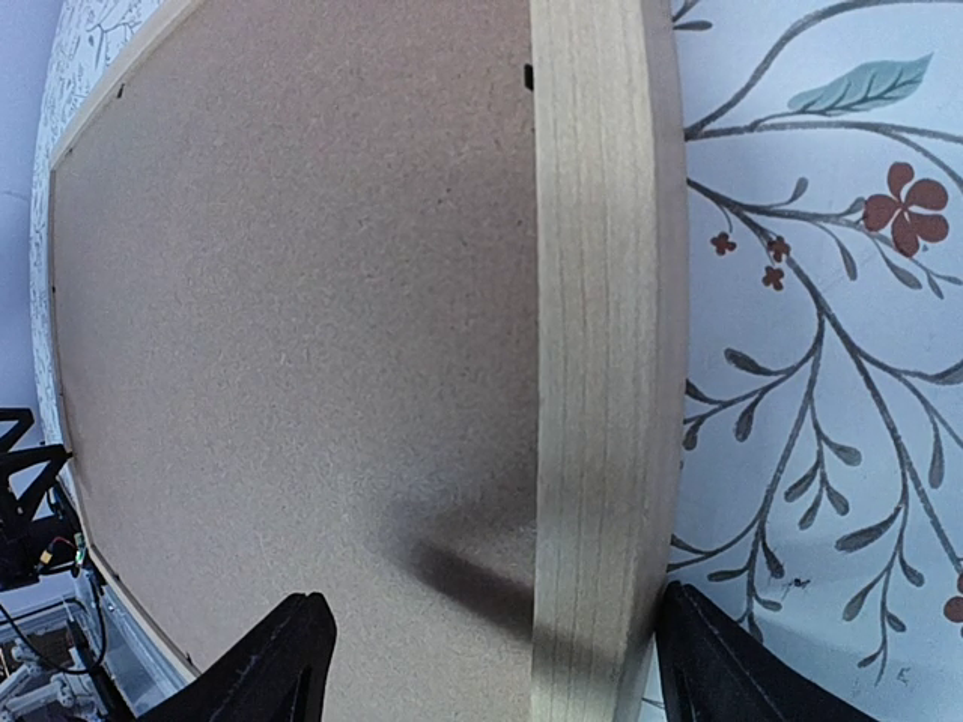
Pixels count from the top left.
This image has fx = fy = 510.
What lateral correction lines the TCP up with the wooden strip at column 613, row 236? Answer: right by 1.7 cm
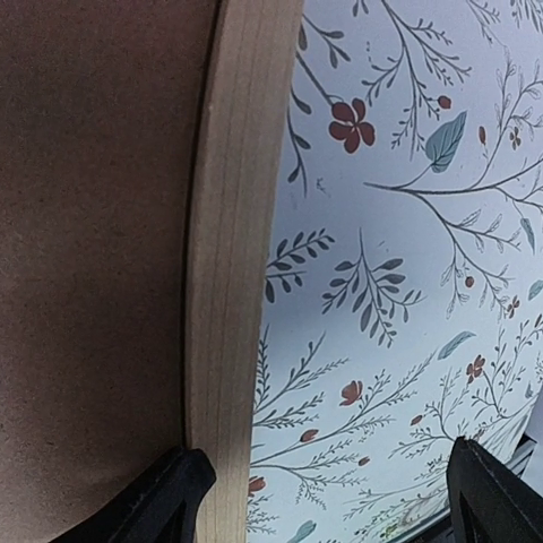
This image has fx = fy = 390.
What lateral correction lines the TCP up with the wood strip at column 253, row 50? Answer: left by 1.4 cm
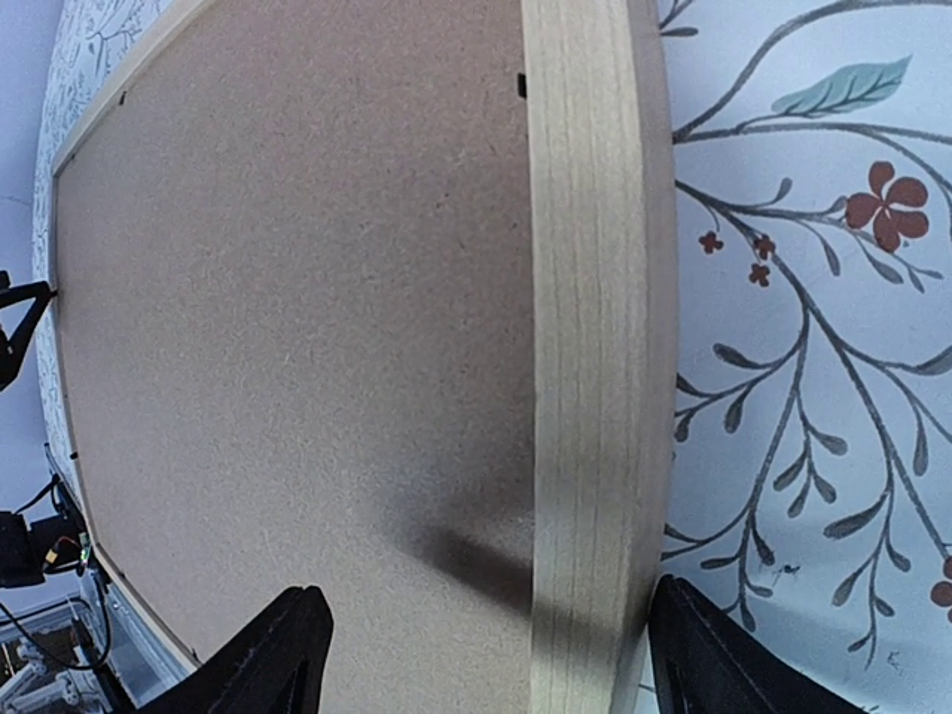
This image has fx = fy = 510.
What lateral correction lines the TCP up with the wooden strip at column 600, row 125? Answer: right by 1.9 cm
